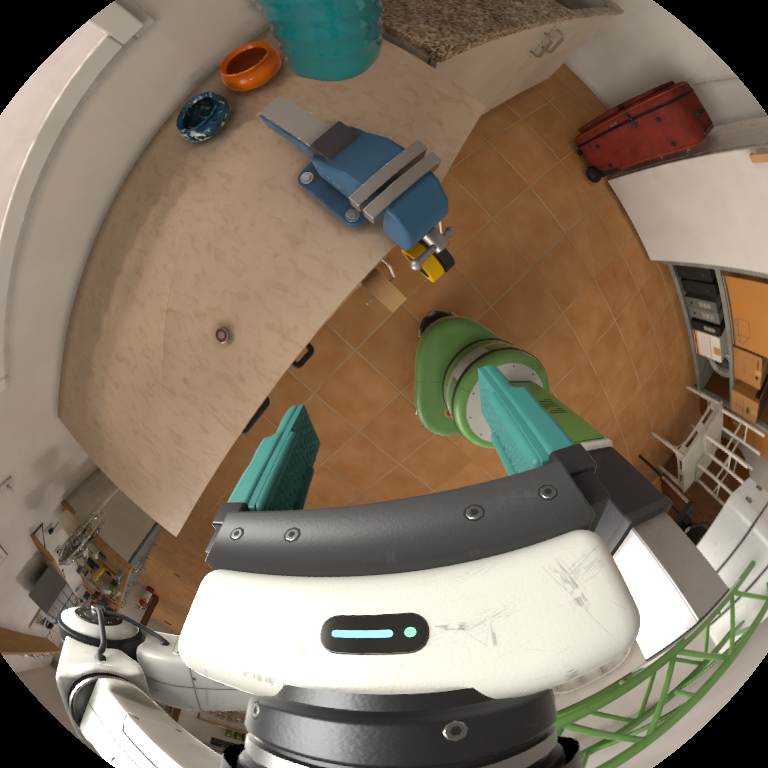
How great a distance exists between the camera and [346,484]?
5.459 ft

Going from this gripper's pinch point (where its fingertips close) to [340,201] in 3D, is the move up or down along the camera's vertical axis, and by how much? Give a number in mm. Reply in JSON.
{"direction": "up", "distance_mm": 314}

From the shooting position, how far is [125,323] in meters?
0.47

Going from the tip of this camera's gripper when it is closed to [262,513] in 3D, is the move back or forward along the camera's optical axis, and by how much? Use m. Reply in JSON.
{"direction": "back", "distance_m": 0.085}

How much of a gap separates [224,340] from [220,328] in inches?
0.99

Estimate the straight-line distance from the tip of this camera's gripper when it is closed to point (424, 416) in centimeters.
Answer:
108.7

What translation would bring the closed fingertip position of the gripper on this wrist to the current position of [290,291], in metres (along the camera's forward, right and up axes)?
(0.318, -0.173, 0.180)

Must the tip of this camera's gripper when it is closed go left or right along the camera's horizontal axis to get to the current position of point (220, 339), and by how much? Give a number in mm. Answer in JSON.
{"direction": "left", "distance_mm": 326}

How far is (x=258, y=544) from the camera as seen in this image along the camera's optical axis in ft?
0.19

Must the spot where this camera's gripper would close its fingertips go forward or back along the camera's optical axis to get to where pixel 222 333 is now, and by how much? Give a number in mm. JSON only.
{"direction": "forward", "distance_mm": 330}

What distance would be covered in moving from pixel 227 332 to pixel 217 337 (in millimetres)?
26

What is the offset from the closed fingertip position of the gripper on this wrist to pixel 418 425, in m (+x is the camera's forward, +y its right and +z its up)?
(1.372, 0.183, -0.213)

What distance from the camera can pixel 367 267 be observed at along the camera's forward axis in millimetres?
460

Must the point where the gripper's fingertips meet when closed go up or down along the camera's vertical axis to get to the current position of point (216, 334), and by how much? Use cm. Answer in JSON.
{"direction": "up", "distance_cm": 11.1}

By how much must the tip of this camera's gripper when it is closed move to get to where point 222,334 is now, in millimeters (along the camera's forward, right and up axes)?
(331, -320, 110)

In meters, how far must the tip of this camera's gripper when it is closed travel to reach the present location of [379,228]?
0.40

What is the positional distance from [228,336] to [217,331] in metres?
0.03

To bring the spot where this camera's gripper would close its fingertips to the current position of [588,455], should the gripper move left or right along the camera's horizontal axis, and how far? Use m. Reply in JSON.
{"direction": "right", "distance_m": 0.055}

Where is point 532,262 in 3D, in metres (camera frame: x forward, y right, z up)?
(1.222, 0.763, 0.624)

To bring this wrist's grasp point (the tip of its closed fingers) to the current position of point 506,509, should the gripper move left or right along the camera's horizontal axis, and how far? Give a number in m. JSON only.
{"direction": "right", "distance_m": 0.021}
